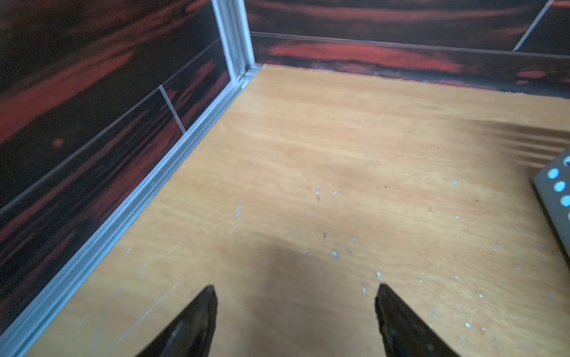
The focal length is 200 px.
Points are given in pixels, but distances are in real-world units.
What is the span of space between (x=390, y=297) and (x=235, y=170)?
19.8 cm

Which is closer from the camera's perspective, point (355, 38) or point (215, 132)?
point (215, 132)

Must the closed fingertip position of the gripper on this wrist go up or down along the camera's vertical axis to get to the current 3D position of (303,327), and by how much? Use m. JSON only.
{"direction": "down", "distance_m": 0.052}

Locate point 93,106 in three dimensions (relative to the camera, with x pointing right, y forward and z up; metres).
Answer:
(-0.209, 0.214, 0.073)

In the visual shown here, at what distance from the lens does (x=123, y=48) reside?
8.99 inches

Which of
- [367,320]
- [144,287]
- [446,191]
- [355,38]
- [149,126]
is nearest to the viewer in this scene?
[367,320]

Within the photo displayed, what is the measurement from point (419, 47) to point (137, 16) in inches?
16.14

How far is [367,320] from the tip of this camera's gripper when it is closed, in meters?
0.091

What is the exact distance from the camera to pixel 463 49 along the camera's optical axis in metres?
0.315

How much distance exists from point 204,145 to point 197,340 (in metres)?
0.238

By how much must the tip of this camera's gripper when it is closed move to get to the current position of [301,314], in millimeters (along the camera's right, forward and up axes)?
(10, 57, -46)

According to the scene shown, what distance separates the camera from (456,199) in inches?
7.79

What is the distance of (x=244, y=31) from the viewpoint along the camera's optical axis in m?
0.386

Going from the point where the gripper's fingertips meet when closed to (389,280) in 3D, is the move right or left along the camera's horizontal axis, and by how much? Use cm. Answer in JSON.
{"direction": "right", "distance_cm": 8.1}

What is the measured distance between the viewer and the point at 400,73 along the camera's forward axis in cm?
36.3

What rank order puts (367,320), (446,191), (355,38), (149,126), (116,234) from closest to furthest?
(367,320)
(446,191)
(116,234)
(149,126)
(355,38)

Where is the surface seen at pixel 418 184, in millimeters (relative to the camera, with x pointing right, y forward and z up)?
(137, 210, -5)

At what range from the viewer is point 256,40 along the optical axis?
0.398 m

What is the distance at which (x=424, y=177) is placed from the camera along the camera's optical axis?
0.215 metres

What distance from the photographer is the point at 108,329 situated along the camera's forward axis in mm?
154

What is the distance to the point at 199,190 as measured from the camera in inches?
9.05

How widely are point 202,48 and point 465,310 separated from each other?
44.6cm

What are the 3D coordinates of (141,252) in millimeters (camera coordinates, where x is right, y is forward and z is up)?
(-140, 190, -66)

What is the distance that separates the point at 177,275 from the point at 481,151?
1.131 feet

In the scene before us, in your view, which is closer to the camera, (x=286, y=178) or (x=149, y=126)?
(x=286, y=178)

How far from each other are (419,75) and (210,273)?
1.411ft

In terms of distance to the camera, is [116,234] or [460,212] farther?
[116,234]
